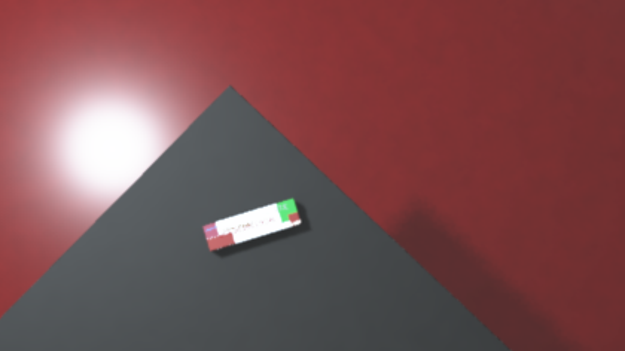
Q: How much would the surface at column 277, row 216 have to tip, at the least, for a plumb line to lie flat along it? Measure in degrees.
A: About 90 deg
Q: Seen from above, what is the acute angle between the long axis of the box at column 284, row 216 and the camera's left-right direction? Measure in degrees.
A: About 18 deg
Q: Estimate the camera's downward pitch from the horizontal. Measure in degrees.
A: About 83 deg
